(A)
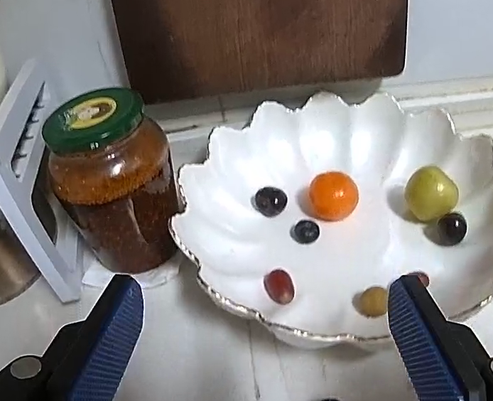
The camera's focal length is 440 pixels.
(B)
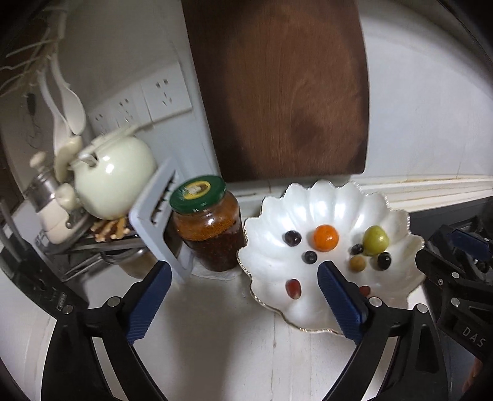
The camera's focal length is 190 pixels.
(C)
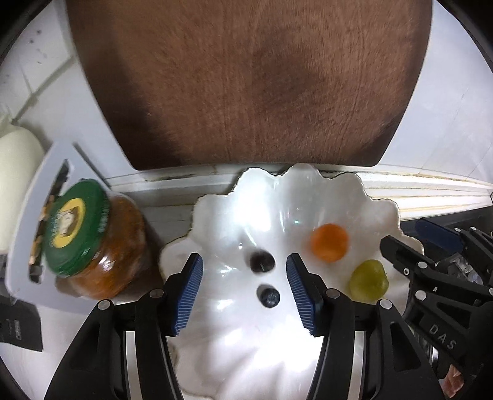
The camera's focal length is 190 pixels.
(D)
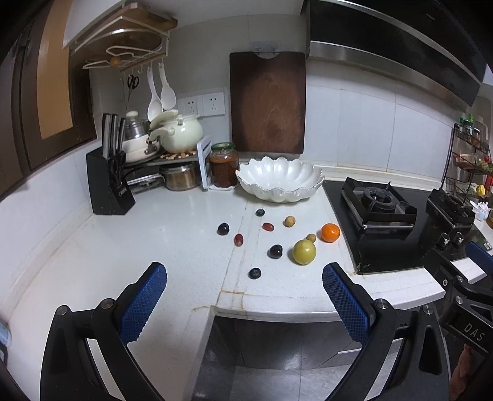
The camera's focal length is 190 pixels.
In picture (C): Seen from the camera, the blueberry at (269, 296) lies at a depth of 18 cm.
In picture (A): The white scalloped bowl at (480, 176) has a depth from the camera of 35 cm.
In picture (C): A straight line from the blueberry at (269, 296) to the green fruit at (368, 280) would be 11 cm long.
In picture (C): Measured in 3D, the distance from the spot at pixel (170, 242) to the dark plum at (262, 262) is 10 cm.
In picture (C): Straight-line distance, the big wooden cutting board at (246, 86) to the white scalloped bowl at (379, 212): 20 cm.
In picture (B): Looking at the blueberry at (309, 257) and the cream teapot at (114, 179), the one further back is the blueberry.
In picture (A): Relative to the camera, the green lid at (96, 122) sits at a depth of 30 cm.
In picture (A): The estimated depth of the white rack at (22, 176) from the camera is 29 cm.
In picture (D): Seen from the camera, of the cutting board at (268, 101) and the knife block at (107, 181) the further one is the cutting board.
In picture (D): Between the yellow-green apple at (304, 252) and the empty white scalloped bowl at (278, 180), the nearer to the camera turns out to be the yellow-green apple.
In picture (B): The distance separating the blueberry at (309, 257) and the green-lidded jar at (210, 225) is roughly 16 cm.
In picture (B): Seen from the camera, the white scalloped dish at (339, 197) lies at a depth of 33 cm.
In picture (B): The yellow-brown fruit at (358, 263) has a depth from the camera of 24 cm.
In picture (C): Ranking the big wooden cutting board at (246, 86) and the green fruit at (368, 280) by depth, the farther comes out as the green fruit.
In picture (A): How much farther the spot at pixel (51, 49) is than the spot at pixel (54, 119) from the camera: 7 cm.
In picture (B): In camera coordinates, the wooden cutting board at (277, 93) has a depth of 24 cm.
